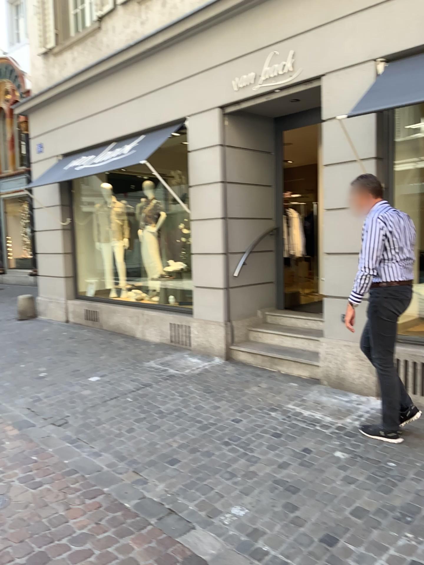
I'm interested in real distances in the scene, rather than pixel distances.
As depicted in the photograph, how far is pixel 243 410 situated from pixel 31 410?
1840 millimetres

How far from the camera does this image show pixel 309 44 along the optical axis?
172 inches

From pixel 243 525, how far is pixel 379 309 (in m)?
1.59

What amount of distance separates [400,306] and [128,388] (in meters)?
2.67

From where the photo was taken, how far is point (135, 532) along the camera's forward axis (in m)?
2.44

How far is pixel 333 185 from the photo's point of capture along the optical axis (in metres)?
4.31

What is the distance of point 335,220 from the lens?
14.2ft

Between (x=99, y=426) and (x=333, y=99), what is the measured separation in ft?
11.3

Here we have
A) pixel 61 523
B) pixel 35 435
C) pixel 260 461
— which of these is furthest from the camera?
pixel 35 435

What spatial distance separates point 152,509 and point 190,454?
0.65 meters

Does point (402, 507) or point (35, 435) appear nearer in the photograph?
point (402, 507)

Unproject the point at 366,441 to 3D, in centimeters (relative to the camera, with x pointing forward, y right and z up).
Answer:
(334, 109, -114)

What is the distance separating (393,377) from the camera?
3.31 m

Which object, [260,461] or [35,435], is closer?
[260,461]

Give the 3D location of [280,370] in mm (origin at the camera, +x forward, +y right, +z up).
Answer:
(4949, 708, -943)

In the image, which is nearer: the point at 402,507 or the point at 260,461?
the point at 402,507

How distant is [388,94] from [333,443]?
2.49 metres

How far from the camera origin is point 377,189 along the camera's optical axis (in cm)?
324

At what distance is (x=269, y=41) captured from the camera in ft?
15.5

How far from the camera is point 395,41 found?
12.5 ft

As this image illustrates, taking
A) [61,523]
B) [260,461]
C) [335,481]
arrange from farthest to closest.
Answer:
1. [260,461]
2. [335,481]
3. [61,523]

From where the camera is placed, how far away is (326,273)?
4.47 metres

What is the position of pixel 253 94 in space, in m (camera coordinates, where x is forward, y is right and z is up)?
(4.92, 0.43, 1.94)
